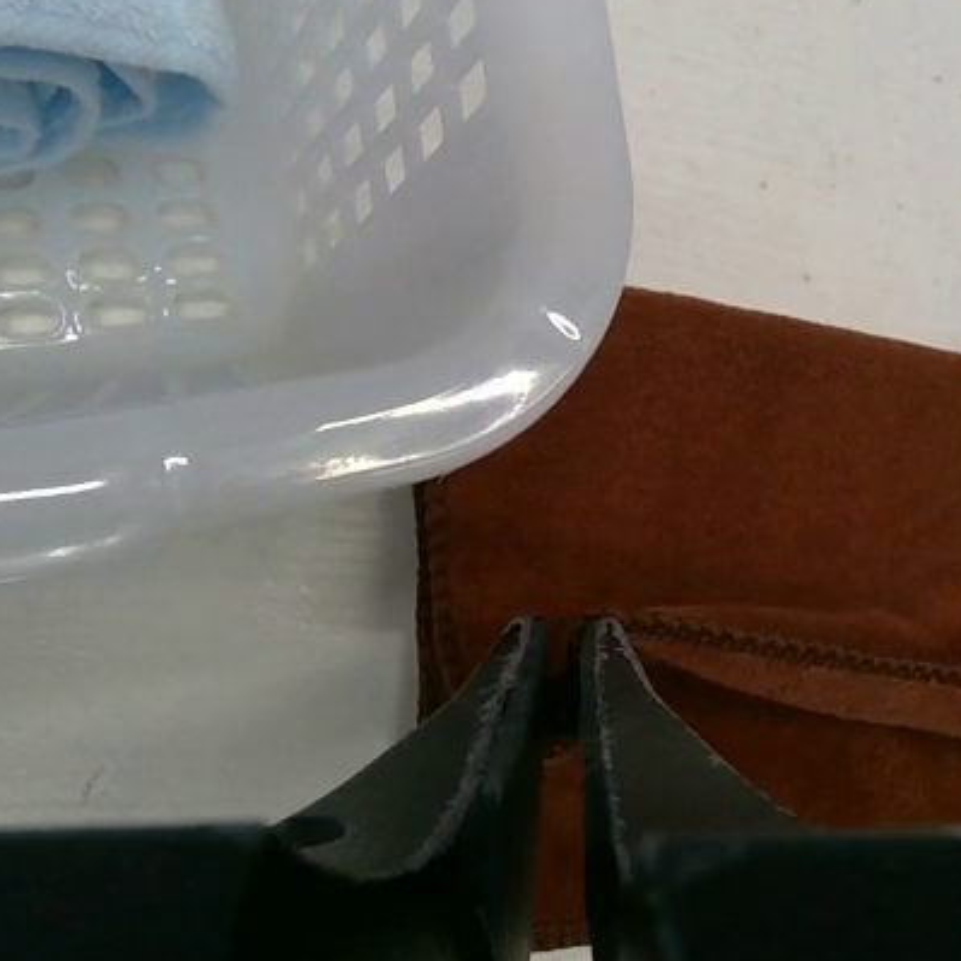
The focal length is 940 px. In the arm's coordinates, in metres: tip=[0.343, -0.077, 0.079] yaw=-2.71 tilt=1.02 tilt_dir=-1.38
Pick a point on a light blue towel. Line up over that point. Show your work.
Light blue towel: at (18, 30)
Going straight down, the gripper lands at: (479, 624)
Offset right in the picture ≈ -0.081 m
Offset up in the picture ≈ 0.082 m
Picture right, in the arm's axes = (cos(yaw), sin(yaw)) = (cos(-2.71), sin(-2.71)) = (-0.908, -0.418)
Picture up, in the arm's axes = (-sin(yaw), cos(yaw)) = (0.418, -0.908)
Move = offset right × picture right + offset up × picture up = -0.081 × (-0.908, -0.418) + 0.082 × (0.418, -0.908) = (0.108, -0.041) m
Target = tip + move = (0.343, -0.077) + (0.108, -0.041) = (0.451, -0.118) m
Distance to move = √(0.108² + (-0.041)²) = 0.116 m
Lined up already (within 0.02 m)? 0.116 ≥ 0.02, so no
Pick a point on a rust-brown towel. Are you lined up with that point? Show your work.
Rust-brown towel: at (945, 588)
Going straight down, the gripper lands at: (479, 624)
Offset right in the picture ≈ 0.129 m
Offset up in the picture ≈ 0.008 m
Picture right, in the arm's axes = (cos(yaw), sin(yaw)) = (cos(-2.71), sin(-2.71)) = (-0.908, -0.418)
Picture up, in the arm's axes = (-sin(yaw), cos(yaw)) = (0.418, -0.908)
Move = offset right × picture right + offset up × picture up = 0.129 × (-0.908, -0.418) + 0.008 × (0.418, -0.908) = (-0.114, -0.061) m
Target = tip + move = (0.343, -0.077) + (-0.114, -0.061) = (0.229, -0.138) m
Distance to move = √((-0.114)² + (-0.061)²) = 0.129 m
Lined up (within 0.02 m)? 0.129 ≥ 0.02, so no
